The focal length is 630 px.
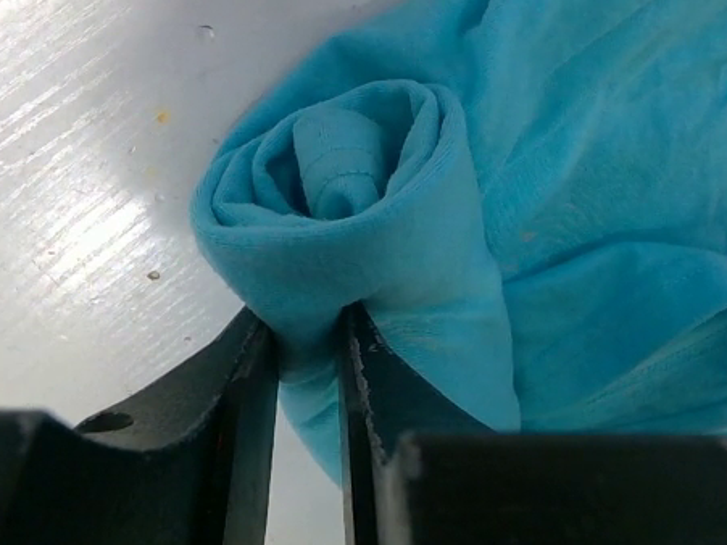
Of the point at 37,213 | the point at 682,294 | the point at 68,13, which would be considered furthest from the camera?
the point at 682,294

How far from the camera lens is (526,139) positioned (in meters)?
0.151

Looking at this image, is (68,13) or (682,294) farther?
(682,294)

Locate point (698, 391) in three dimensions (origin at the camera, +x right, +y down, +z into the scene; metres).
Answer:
(0.110, 0.038, 0.212)

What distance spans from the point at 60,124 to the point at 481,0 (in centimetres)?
9.4

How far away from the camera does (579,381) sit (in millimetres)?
194

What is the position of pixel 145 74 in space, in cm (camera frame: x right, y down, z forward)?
(-4.7, -4.3, 13.2)

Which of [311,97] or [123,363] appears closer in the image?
[311,97]

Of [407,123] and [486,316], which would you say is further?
[486,316]

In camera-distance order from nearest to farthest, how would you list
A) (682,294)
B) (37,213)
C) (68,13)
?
(68,13) < (37,213) < (682,294)

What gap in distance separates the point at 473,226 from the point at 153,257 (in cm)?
7.9

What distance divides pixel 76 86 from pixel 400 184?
0.239 feet

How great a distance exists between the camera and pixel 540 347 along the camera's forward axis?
19.3 centimetres

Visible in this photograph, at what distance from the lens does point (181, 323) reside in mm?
171

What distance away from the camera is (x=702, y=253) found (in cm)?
17.7

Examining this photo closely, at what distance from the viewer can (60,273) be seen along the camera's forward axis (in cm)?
15.3

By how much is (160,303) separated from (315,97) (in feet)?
0.228

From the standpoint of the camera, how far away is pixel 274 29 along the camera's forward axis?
0.134 m

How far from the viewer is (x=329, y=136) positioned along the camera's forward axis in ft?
0.404

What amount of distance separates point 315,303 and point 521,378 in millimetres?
96

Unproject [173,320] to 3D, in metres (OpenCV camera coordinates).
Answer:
(-0.052, 0.013, 0.170)

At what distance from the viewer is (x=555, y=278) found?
18.1 centimetres

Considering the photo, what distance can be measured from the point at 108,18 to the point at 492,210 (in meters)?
0.101
